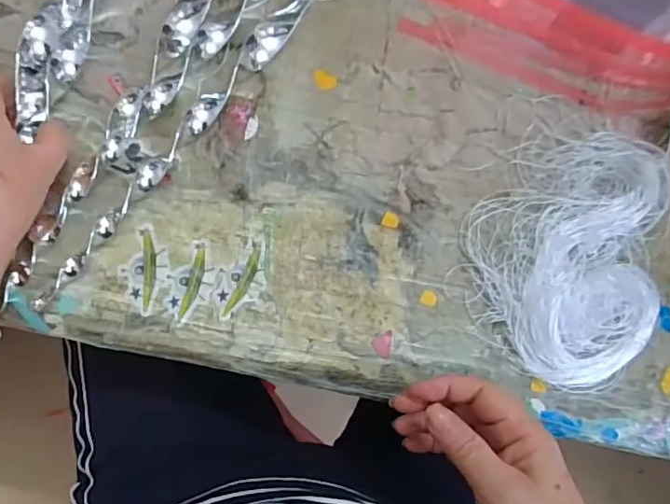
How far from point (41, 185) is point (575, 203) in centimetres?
36.6

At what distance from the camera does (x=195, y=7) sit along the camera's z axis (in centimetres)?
37.9

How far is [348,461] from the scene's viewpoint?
0.544 meters

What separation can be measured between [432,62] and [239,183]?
0.563ft

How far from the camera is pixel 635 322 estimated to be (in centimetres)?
41.0

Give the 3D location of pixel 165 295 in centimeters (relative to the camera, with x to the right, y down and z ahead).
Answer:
(-12.0, 3.1, 36.5)

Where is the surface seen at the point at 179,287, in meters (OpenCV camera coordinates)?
(-0.111, 0.025, 0.369)

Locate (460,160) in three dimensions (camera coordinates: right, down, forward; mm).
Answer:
(89, -65, 429)

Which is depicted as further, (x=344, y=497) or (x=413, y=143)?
(x=413, y=143)

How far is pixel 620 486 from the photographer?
1.170 meters

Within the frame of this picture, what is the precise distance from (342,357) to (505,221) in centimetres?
15.6

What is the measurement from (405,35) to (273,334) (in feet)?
0.794

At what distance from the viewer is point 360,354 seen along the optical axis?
0.387 meters

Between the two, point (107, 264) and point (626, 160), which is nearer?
point (107, 264)

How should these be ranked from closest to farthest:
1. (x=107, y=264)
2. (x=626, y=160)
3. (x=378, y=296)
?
(x=107, y=264) → (x=378, y=296) → (x=626, y=160)

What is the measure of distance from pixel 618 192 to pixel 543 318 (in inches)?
4.26

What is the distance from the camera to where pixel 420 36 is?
43.5 cm

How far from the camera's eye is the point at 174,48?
37.2 cm

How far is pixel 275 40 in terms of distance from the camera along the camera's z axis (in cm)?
38.5

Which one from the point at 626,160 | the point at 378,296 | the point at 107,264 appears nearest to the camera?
the point at 107,264

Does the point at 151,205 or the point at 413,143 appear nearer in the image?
the point at 151,205

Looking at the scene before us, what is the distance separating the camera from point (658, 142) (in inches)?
17.89

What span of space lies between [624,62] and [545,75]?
5.9 cm
